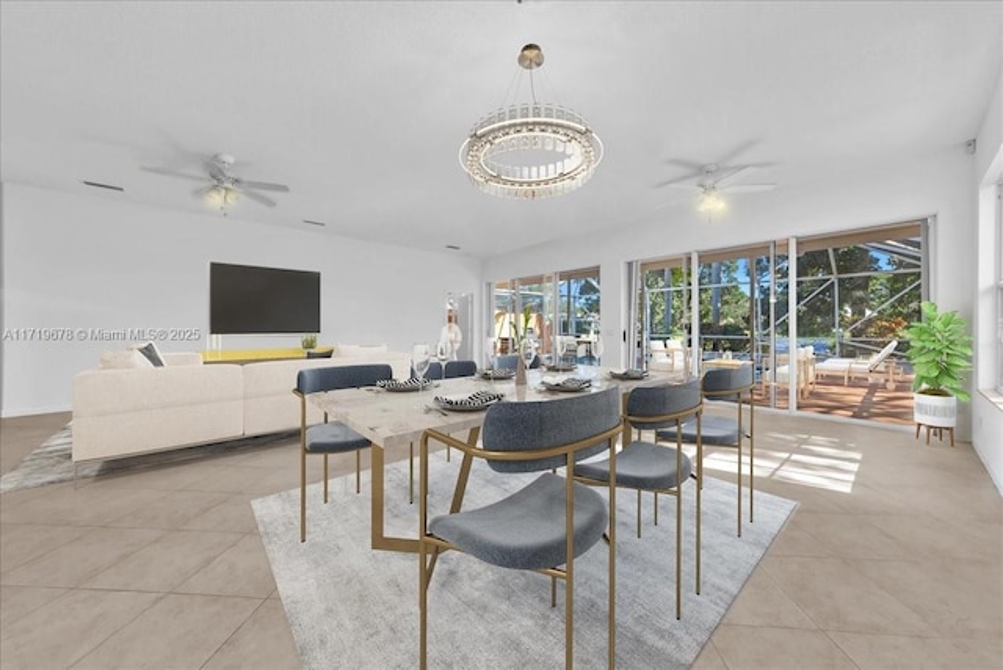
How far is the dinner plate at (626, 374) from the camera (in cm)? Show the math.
Opposite edges: (609, 375), (647, 373)
True size ≈ 21.4 cm
Size in pixels = √((647 - 609)² + (375 - 373)²) = 38 px
Focal length ≈ 410 px
Distance = focal length · true size / size in pixels = 410 · 21.4 / 38 = 230.9 cm
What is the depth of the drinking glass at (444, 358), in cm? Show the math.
Opposite edges: (441, 339), (445, 378)
True size ≈ 19.8 cm
Size in pixels = √((445 - 441)² + (378 - 339)²) = 39 px
Distance = focal length · true size / size in pixels = 410 · 19.8 / 39 = 208.2 cm
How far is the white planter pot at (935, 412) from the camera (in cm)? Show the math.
Opposite edges: (913, 410), (957, 410)
True size ≈ 38.3 cm
Size in pixels = 957 - 913 = 44 px
Distance = focal length · true size / size in pixels = 410 · 38.3 / 44 = 356.9 cm
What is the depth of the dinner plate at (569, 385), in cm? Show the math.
Opposite edges: (540, 385), (592, 384)
True size ≈ 23.6 cm
Size in pixels = √((592 - 540)² + (385 - 384)²) = 52 px
Distance = focal length · true size / size in pixels = 410 · 23.6 / 52 = 186.1 cm
